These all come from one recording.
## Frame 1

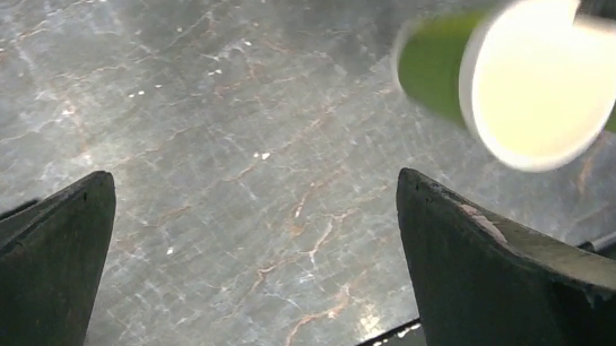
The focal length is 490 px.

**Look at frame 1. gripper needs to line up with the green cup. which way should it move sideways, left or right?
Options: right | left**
right

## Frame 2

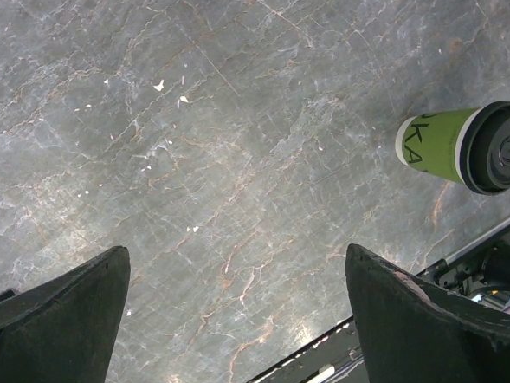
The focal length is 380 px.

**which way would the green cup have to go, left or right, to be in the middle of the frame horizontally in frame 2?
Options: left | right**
left

